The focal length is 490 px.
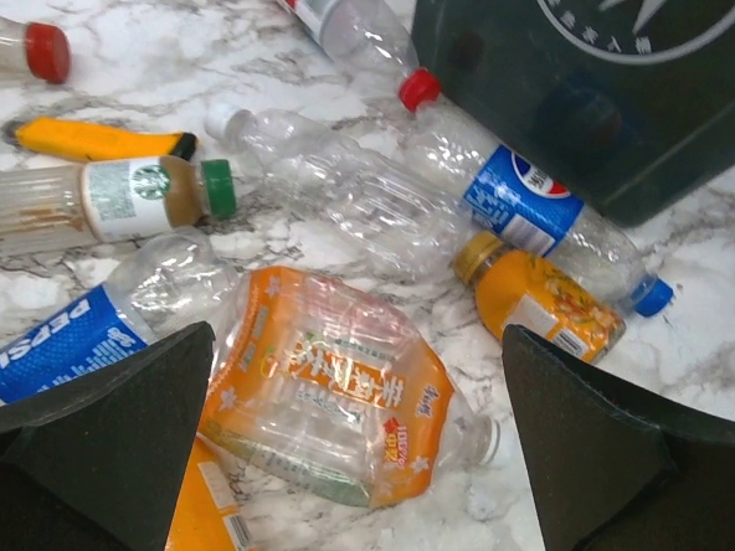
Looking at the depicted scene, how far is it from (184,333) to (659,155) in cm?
33.3

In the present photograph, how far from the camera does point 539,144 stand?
0.399 metres

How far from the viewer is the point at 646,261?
1.319ft

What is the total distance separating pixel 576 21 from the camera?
29.8 centimetres

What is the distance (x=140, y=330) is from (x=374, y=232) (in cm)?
17.4

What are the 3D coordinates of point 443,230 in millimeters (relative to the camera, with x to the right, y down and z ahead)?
(54, -32, 342)

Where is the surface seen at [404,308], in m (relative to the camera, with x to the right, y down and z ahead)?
(0.027, 0.024, 0.359)

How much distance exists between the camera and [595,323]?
0.301 m

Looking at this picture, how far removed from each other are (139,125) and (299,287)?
0.211 m

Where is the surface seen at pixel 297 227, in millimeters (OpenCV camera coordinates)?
(-53, -36, 373)

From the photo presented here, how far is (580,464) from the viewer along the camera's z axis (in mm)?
92

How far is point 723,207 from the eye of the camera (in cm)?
43.6

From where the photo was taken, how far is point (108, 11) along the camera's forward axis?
0.434 metres

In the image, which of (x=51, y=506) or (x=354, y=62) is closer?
(x=51, y=506)

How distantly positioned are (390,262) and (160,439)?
257 millimetres

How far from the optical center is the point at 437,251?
1.127 feet

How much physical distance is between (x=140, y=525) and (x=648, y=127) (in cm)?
35.3

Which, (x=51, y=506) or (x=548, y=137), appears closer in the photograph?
(x=51, y=506)

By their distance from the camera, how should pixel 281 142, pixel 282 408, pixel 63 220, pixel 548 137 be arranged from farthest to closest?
pixel 548 137
pixel 281 142
pixel 63 220
pixel 282 408

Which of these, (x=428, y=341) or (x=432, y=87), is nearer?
(x=428, y=341)

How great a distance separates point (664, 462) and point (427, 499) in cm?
27.2

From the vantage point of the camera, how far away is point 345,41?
1.337 feet

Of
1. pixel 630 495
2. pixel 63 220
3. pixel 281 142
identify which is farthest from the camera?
pixel 281 142
